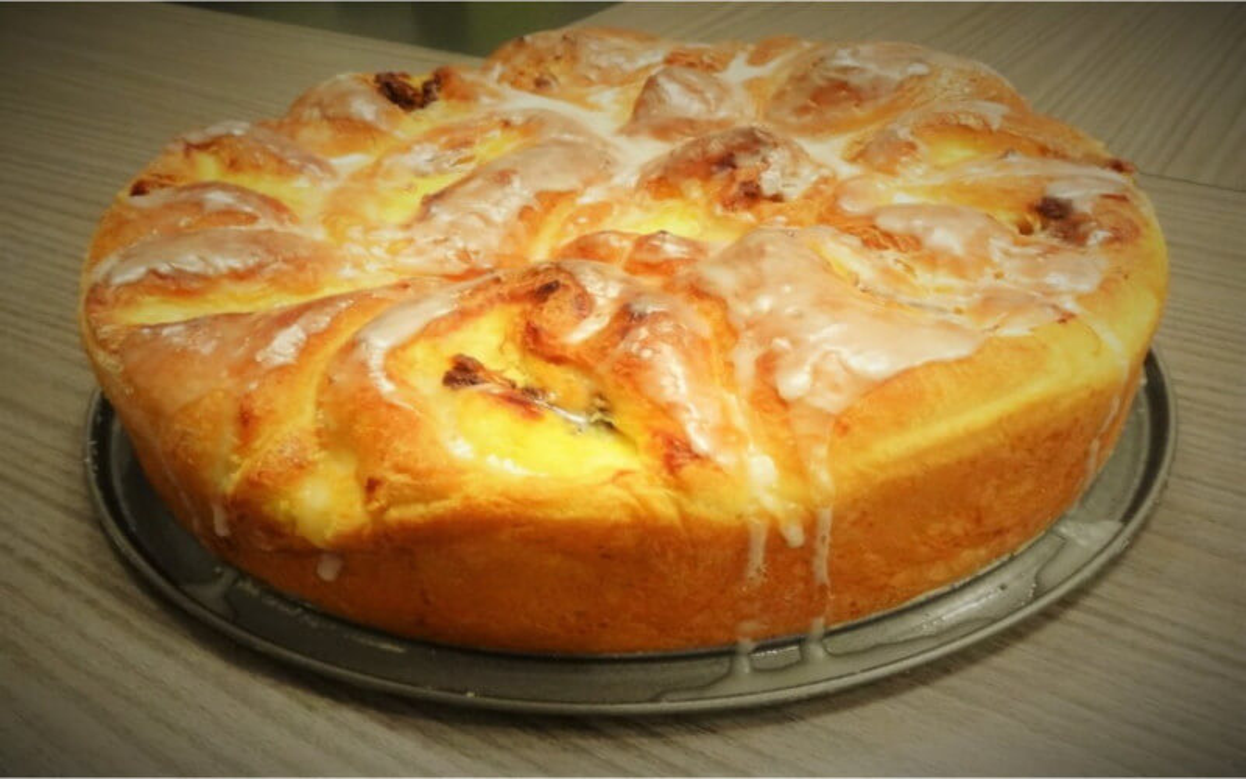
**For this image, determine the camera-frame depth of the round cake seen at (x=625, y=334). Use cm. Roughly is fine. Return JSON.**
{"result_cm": 39}

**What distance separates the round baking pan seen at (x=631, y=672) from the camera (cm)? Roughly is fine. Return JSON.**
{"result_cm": 39}

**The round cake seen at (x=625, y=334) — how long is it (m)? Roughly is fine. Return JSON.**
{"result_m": 0.27}

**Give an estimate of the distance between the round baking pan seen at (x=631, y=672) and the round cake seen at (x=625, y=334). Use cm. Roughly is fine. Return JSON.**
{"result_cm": 8}

